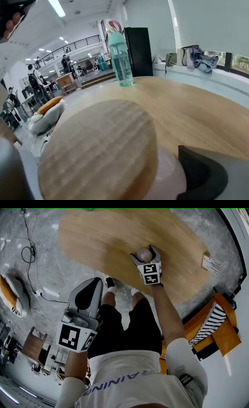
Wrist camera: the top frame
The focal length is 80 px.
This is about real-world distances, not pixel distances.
What's the distance between the spot at pixel (155, 62) and the spot at pixel (160, 75)?
Answer:
Approximately 0.33 m.
camera to the spot at pixel (75, 97) distance pls
Answer:
Approximately 2.34 m.
What depth does the camera see the spot at pixel (155, 62) at?
Answer:
Approximately 1.58 m.
Is it the spot at pixel (160, 75) or the spot at pixel (88, 50) that's farther from the camera?
Answer:
The spot at pixel (88, 50).
quick check: the spot at pixel (110, 80) or the spot at pixel (204, 90) closer to cam?
Answer:
The spot at pixel (204, 90).
What depth does the camera see the spot at pixel (107, 56) at?
Answer:
Approximately 7.01 m.
